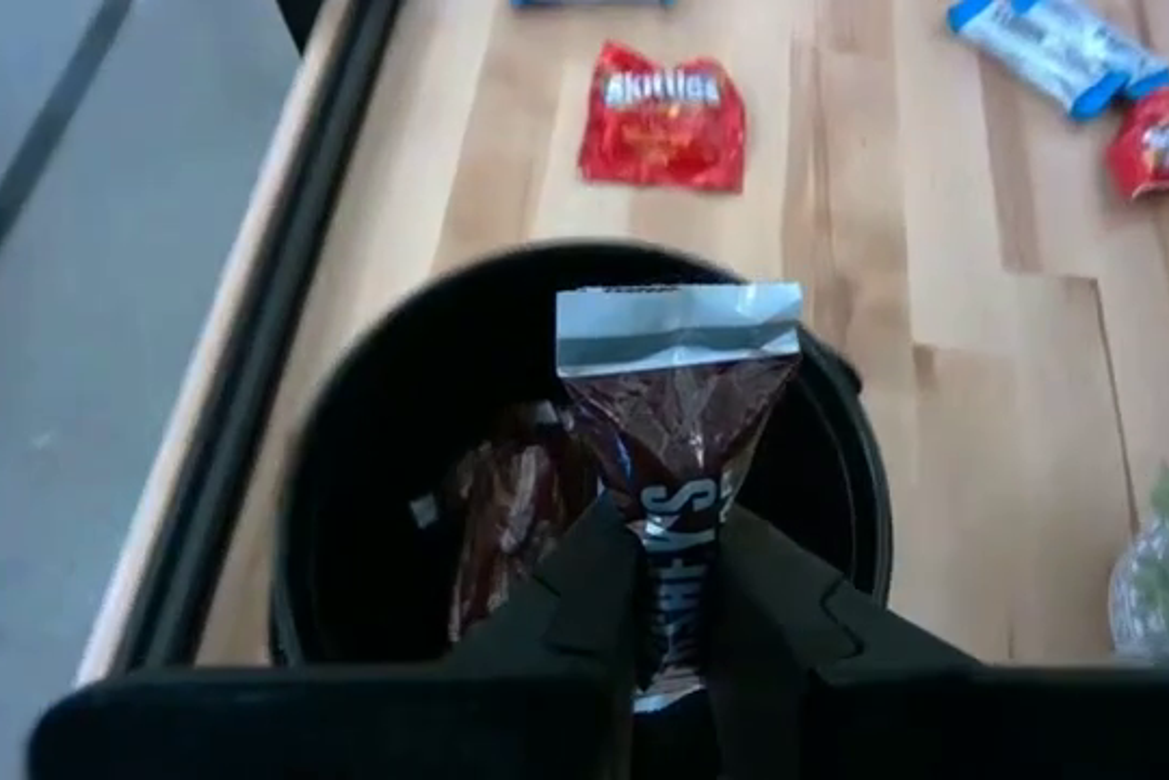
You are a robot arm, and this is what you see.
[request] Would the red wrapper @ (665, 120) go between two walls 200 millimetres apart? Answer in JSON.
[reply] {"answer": true}
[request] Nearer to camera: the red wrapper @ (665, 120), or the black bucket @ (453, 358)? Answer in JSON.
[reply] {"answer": "black bucket"}
